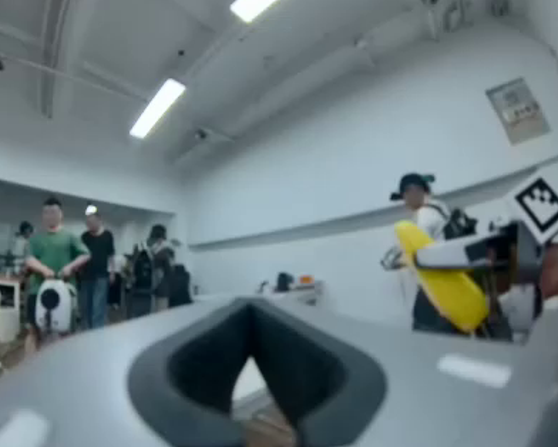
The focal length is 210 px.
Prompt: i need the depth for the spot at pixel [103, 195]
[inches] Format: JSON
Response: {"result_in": 113.1}

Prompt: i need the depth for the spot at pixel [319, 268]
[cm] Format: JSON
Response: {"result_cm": 246.8}

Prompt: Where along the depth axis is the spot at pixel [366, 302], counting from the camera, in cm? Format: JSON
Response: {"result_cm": 214.1}

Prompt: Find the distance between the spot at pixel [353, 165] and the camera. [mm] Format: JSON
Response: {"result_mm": 2228}

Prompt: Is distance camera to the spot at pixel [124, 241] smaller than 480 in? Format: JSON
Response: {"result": true}

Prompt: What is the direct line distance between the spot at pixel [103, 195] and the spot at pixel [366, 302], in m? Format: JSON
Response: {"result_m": 4.077}

